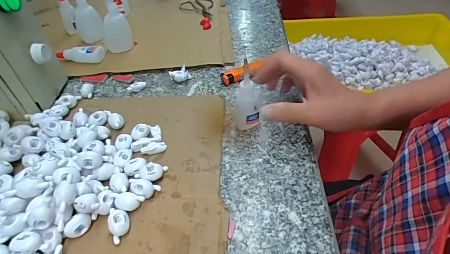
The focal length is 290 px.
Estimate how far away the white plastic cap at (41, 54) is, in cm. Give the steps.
Edges: (29, 53), (52, 53)
Real size ~ 2.9 cm
Size in pixels = 52 - 29 = 23 px
Distance = focal length * real size / size in pixels = 290 * 2.9 / 23 = 36.6 cm
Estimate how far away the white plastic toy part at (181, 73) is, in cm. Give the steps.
Edges: (172, 79), (188, 71)
Real size ~ 2.7 cm
Size in pixels = sqrt((188 - 172)**2 + (79 - 71)**2) = 18 px
Distance = focal length * real size / size in pixels = 290 * 2.7 / 18 = 43.5 cm
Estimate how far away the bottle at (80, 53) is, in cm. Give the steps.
Edges: (55, 54), (105, 54)
Real size ~ 8.3 cm
Size in pixels = 105 - 55 = 50 px
Distance = focal length * real size / size in pixels = 290 * 8.3 / 50 = 48.1 cm
